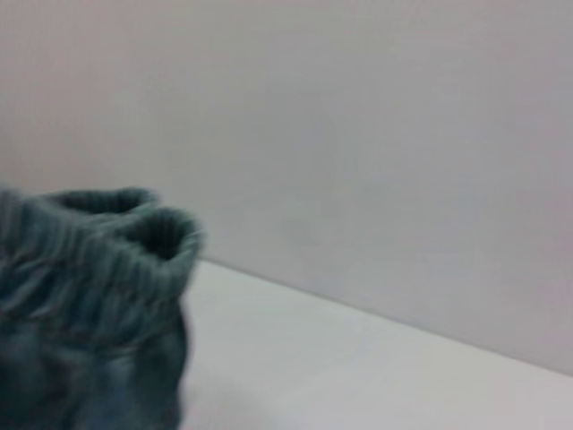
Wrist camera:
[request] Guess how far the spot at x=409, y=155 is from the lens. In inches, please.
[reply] 15.8
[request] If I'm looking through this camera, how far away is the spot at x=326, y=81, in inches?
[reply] 16.9
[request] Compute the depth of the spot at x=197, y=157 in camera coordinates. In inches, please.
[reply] 23.5
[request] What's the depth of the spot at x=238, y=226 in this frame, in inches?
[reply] 23.4
